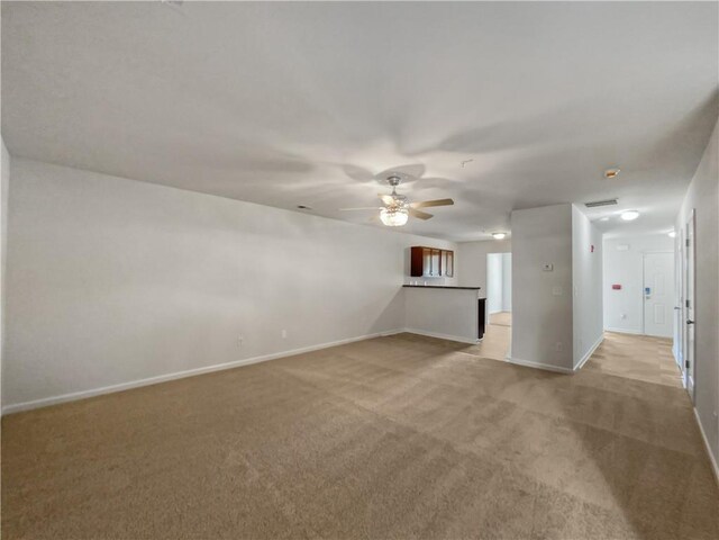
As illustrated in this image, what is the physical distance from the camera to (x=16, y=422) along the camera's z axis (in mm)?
2770

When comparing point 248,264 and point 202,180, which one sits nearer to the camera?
point 202,180

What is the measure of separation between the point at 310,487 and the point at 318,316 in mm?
3731

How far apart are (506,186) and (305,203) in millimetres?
2829

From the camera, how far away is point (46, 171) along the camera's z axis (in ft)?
10.3

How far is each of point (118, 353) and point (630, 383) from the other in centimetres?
652

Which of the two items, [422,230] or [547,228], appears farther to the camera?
[422,230]

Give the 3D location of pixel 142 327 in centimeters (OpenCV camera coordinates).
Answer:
(-273, 73, 369)

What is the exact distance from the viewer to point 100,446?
2424 millimetres

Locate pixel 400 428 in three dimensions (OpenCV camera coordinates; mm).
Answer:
(379, 1460, 2723)

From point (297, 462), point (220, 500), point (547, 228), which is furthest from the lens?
point (547, 228)

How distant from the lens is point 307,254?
5469 mm

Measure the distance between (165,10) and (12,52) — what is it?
1024 mm

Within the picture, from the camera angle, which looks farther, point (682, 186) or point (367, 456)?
point (682, 186)

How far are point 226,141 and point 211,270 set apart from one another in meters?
2.30

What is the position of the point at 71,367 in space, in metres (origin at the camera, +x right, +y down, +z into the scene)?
(-3.18, 1.07, 3.25)

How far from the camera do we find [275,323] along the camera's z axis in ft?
16.4

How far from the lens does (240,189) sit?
3.97 metres

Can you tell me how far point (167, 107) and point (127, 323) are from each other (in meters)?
2.78

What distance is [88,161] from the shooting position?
3061 mm

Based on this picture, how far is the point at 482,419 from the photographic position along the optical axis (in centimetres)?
291

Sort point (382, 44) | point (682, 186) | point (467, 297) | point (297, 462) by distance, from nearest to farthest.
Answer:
point (382, 44)
point (297, 462)
point (682, 186)
point (467, 297)

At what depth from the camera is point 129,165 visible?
317cm
